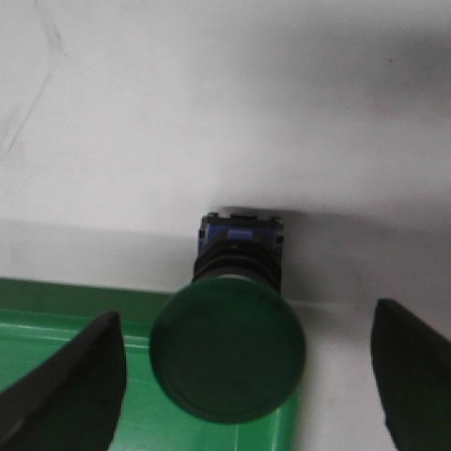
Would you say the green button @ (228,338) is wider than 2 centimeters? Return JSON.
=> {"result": true}
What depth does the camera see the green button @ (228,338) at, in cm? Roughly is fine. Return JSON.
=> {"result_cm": 11}
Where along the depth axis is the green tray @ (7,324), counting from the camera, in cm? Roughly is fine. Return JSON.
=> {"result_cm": 17}
